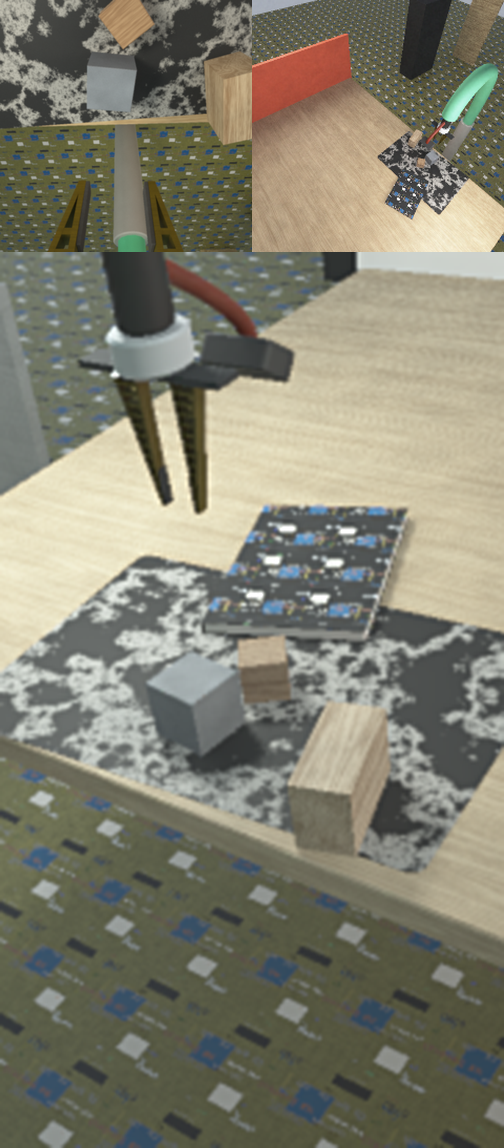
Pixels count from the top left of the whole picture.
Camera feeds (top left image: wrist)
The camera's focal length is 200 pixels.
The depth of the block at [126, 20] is 8 inches.
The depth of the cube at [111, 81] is 9 inches.
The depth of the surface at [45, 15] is 9 inches.
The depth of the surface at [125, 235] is 19 inches.
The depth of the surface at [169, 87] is 11 inches.
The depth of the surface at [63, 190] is 61 inches.
